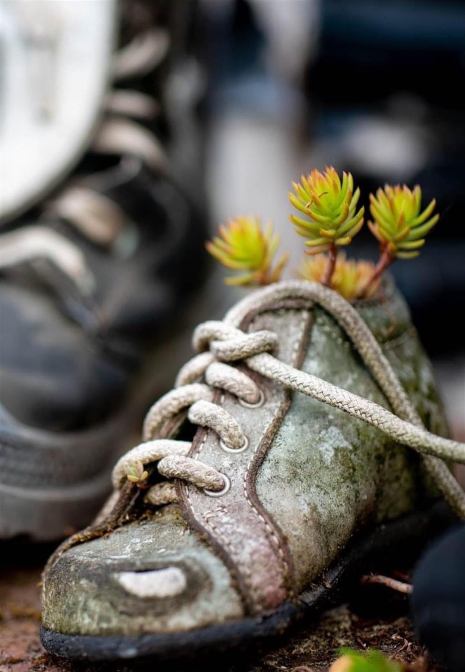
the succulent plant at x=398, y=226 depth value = 343 millimetres
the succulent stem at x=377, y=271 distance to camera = 363 millimetres
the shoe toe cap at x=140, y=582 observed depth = 298 millimetres
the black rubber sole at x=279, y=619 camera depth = 301 millimetres
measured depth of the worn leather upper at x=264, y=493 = 319 millimetres
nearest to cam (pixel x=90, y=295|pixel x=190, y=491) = pixel x=190, y=491
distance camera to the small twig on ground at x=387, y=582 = 339 millimetres
